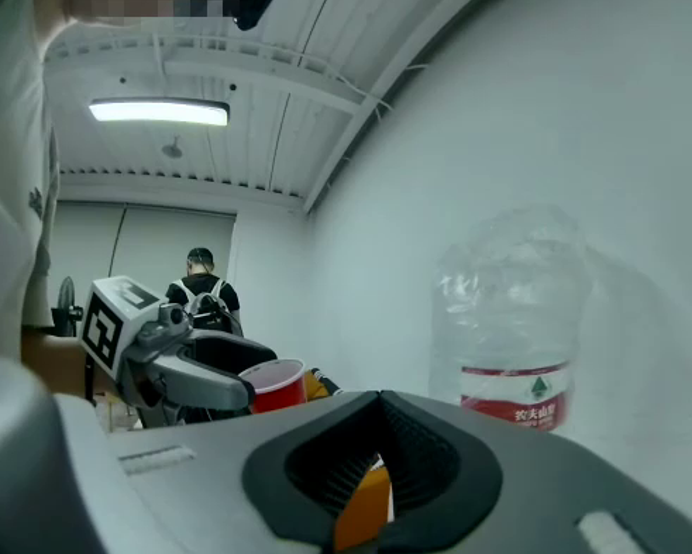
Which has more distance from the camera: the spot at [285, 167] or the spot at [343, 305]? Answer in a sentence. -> Of the spot at [343, 305] and the spot at [285, 167], the more distant from the viewpoint is the spot at [285, 167].
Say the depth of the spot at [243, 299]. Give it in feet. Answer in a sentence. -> The depth at the spot at [243, 299] is 8.8 ft.
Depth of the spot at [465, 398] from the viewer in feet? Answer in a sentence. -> The spot at [465, 398] lies at roughly 0.8 ft from the camera.
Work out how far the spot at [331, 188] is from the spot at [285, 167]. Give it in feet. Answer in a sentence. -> Taking depth into account, the spot at [331, 188] and the spot at [285, 167] are 2.1 ft apart.
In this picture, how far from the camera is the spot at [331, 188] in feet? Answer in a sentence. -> The depth of the spot at [331, 188] is 7.9 ft.
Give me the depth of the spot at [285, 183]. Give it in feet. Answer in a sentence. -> From the lens, the spot at [285, 183] is about 9.1 ft away.
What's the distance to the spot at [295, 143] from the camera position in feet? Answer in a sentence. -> The distance from the camera to the spot at [295, 143] comes out to 6.6 ft.
